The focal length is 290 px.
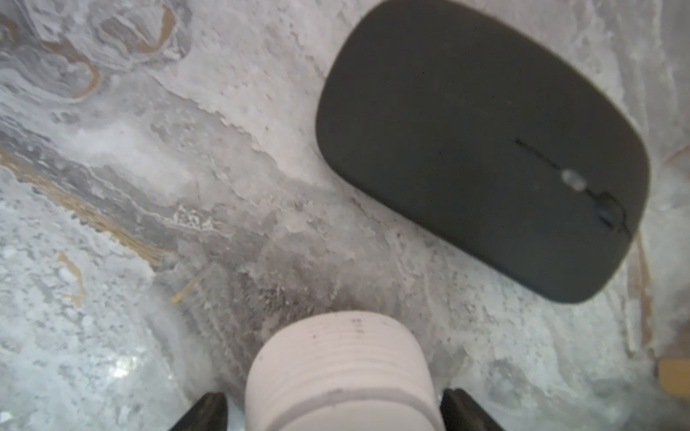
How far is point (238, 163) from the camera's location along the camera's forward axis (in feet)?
0.297

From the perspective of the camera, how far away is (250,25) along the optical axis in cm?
9.0

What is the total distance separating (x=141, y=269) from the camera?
87 mm

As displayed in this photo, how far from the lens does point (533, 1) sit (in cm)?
10.4

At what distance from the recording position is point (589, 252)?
9.2cm

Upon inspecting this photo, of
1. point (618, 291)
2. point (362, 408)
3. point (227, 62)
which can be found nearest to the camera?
point (362, 408)

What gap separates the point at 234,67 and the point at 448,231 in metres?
0.079

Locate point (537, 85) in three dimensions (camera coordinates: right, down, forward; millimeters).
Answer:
(54, -34, 87)

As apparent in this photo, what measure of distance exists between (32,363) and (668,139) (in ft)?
0.744

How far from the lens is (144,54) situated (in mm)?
86

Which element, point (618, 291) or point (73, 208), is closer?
point (73, 208)

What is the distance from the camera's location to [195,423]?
70 mm

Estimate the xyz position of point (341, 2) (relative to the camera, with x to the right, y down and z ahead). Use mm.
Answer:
(-1, -61, 94)

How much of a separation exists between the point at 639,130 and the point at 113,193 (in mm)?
180

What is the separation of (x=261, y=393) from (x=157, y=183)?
0.212 ft

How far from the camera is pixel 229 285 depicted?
91mm

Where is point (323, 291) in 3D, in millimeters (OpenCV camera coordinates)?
(-7, 24, 95)

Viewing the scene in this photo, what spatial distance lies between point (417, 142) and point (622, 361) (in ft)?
0.382

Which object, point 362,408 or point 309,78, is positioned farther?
point 309,78

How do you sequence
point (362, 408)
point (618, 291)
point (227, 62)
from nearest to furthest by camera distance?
point (362, 408) → point (227, 62) → point (618, 291)

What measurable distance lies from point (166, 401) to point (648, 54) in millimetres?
199

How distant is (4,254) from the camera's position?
0.081 m
